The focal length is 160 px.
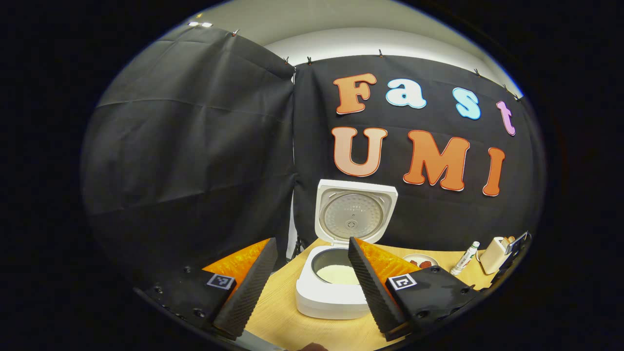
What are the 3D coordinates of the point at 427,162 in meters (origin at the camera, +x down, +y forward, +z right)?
(-0.091, 0.620, 0.579)

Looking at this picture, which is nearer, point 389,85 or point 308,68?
point 389,85

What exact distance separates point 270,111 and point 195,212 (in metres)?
0.763

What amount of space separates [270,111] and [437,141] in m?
0.966

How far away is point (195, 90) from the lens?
389mm

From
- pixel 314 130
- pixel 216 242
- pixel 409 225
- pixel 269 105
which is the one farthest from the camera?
pixel 314 130

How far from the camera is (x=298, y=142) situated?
43.66 inches

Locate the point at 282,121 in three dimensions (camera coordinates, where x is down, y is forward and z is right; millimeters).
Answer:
(-435, 983, -197)

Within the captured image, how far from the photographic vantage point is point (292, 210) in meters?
1.230

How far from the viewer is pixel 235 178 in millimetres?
682

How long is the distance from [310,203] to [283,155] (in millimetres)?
433

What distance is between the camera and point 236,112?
63.1 centimetres

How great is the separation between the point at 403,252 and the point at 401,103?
35.78 inches

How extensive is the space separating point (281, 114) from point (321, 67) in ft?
1.827

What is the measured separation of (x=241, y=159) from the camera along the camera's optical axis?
704 millimetres

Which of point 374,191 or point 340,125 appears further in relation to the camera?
point 340,125

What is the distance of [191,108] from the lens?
0.406 meters

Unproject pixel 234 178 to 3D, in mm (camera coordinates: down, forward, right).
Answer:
(0, 676, -369)

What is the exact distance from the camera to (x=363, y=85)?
76.7 centimetres

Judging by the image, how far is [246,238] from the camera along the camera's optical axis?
77.9 cm

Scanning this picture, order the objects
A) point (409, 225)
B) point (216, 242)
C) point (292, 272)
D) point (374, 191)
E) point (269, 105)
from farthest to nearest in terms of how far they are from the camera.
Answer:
point (269, 105)
point (409, 225)
point (216, 242)
point (292, 272)
point (374, 191)

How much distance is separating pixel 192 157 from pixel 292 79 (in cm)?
105.2
